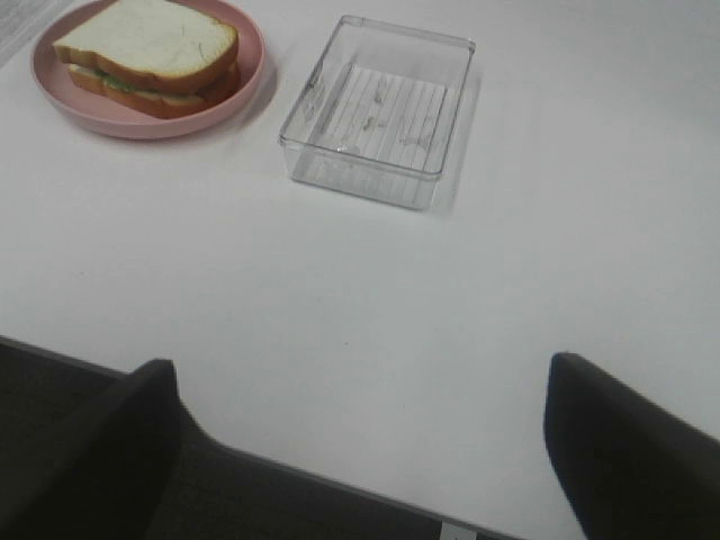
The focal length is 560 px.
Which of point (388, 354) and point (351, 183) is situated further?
point (351, 183)

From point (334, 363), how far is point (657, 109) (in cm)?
41.6

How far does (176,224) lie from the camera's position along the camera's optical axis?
1.450ft

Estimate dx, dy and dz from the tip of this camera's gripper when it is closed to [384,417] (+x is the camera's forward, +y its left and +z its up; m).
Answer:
(0.237, -0.015, -0.076)

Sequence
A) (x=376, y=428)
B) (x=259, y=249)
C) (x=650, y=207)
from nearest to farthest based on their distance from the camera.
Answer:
1. (x=376, y=428)
2. (x=259, y=249)
3. (x=650, y=207)

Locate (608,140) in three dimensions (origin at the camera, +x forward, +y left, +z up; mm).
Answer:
(527, -230, 101)

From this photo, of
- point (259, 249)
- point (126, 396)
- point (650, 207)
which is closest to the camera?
point (126, 396)

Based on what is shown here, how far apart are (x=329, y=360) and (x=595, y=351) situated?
18.5cm

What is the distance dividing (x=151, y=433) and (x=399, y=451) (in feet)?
0.89

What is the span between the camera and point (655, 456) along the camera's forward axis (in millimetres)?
80

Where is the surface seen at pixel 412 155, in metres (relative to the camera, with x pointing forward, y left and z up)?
(0.500, -0.046, 0.083)

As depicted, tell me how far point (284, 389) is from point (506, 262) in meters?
0.20

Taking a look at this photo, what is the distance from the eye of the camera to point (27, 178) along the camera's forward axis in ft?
1.52

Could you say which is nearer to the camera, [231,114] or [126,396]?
[126,396]

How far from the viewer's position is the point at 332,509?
35.1cm

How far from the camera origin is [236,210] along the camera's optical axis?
453 millimetres

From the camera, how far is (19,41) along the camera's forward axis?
0.57 meters

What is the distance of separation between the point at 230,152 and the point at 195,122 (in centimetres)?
3.7

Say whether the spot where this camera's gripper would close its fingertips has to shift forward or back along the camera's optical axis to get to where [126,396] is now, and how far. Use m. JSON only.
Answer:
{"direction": "back", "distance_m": 0.021}

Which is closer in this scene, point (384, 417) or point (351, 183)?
point (384, 417)

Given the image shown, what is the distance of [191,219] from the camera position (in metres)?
0.45

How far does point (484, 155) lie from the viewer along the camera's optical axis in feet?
1.66

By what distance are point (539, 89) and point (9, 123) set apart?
0.49m

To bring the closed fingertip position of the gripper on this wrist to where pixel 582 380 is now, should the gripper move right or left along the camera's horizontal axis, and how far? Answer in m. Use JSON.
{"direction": "right", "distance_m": 0.040}

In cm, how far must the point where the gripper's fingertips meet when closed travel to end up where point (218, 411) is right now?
26.1

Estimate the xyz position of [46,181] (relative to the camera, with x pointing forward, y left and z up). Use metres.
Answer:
(0.461, 0.255, 0.055)

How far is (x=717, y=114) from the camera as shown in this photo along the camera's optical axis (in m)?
0.56
